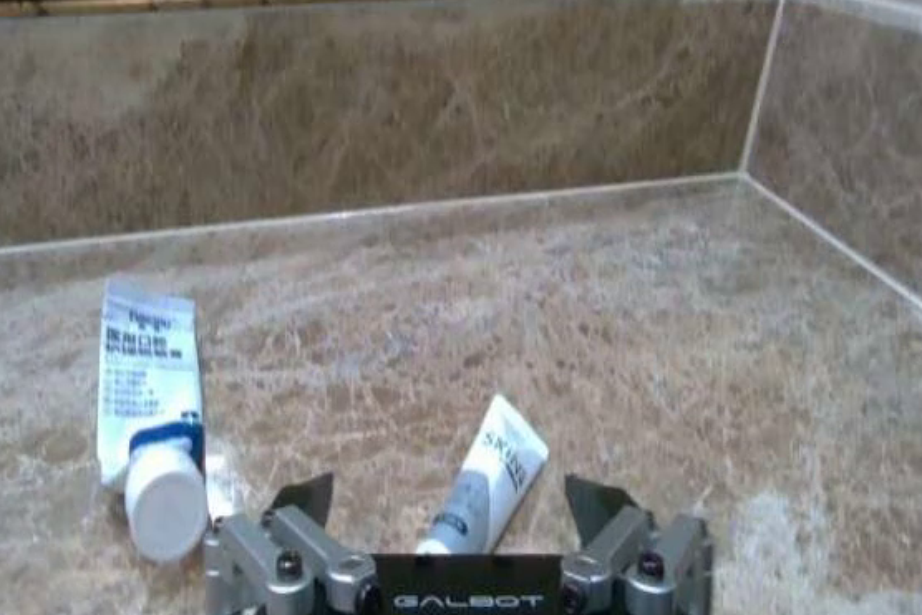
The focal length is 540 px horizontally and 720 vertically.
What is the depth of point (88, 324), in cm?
34.5
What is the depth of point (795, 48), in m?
0.432
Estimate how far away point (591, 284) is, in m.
0.371
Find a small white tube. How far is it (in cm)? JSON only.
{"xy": [508, 453], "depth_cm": 24.5}
